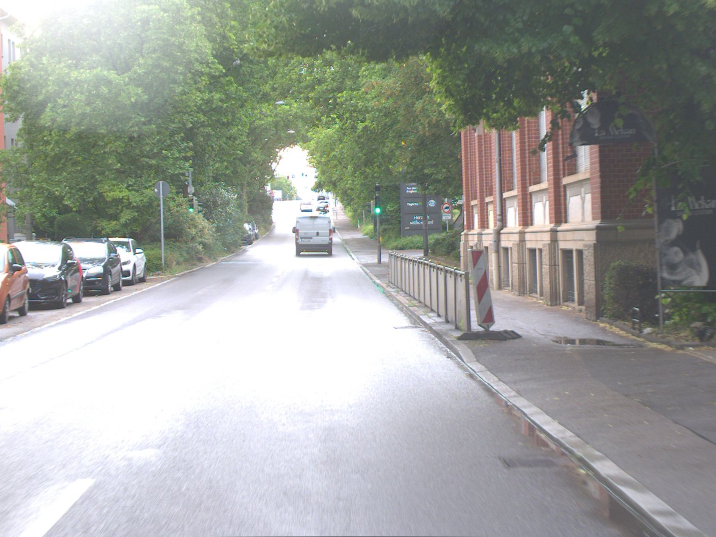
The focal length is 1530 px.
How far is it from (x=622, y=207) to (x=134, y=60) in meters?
42.0

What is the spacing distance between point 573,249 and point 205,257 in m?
38.2

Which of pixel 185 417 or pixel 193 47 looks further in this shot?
pixel 193 47

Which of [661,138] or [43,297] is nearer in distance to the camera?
[661,138]

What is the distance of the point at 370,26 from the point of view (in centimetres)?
1939

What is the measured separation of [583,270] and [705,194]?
8.97m

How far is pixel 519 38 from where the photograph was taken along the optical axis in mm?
17379

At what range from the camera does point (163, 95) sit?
53222 millimetres

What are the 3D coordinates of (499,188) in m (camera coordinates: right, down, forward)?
(3.70, -2.08, 40.23)

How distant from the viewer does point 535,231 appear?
105 ft

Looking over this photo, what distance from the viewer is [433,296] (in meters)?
31.6

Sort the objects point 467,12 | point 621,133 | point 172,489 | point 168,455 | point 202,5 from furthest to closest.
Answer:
point 202,5, point 621,133, point 467,12, point 168,455, point 172,489

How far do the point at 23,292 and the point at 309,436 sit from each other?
18.1 metres

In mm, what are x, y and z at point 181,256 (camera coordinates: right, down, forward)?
(-6091, -418, 53021)

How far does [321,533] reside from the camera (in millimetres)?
8210

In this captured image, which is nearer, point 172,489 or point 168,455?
point 172,489

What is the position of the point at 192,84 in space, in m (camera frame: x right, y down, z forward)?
(-5.89, -6.51, 54.55)

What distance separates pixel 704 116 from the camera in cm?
1943

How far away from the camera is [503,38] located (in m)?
18.0

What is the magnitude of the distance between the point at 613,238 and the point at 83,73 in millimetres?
32558

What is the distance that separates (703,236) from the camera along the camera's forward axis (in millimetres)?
19030

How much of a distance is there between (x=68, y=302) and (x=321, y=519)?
25.8m

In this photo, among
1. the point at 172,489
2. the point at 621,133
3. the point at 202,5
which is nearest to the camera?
the point at 172,489
